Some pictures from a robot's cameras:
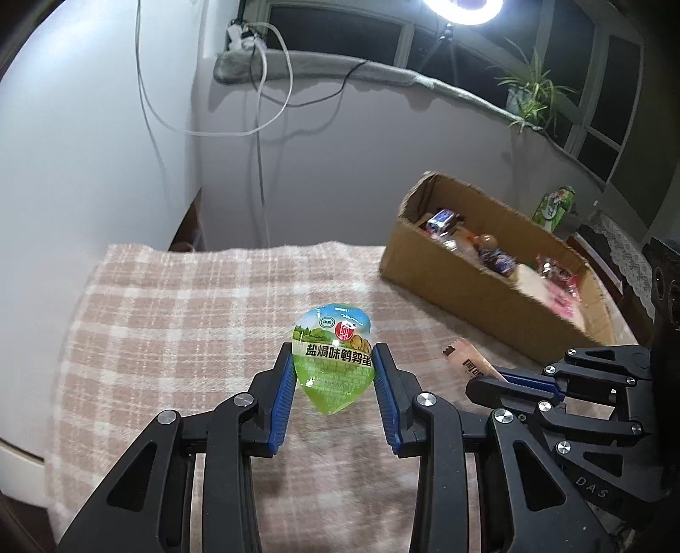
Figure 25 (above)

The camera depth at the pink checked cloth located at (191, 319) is 0.170 m.
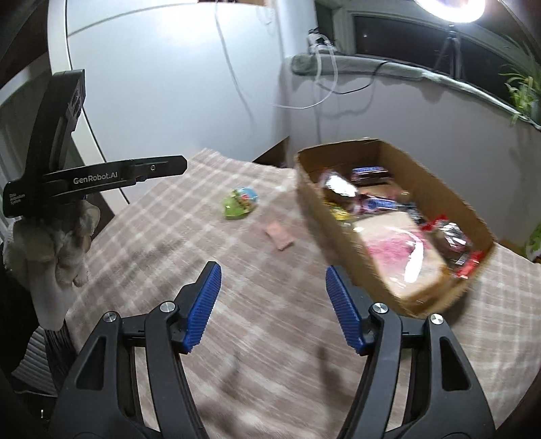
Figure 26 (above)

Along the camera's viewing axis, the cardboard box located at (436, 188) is 0.217 m out.
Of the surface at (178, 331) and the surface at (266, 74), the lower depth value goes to the surface at (178, 331).
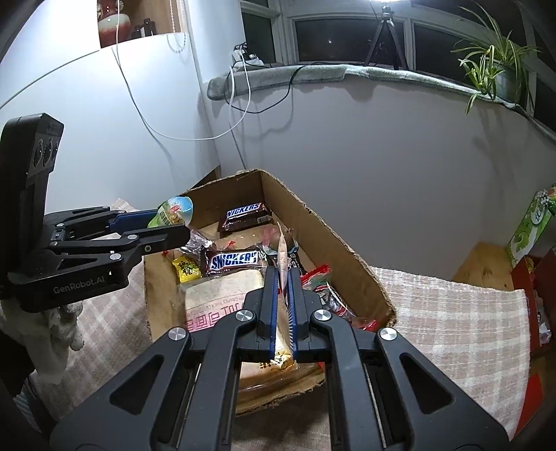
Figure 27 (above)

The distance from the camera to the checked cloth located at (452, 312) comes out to 0.155 m.
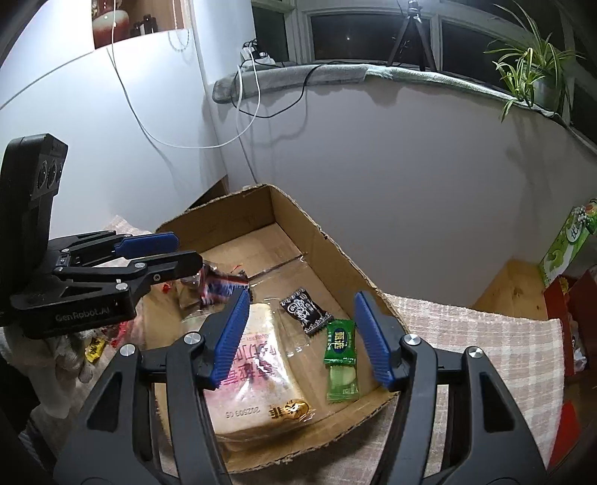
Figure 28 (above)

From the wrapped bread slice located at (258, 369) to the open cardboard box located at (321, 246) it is 0.122 m.
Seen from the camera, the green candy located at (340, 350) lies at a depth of 0.167 m.
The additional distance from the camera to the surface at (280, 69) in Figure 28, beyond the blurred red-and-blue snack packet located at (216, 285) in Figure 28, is 0.246 m.
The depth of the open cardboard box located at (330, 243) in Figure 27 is 0.191 m.
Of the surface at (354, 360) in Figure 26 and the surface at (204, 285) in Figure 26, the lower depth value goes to the surface at (204, 285) in Figure 26.
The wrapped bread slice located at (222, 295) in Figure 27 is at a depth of 0.176 m.
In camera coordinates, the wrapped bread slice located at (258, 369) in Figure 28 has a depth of 0.139 m.
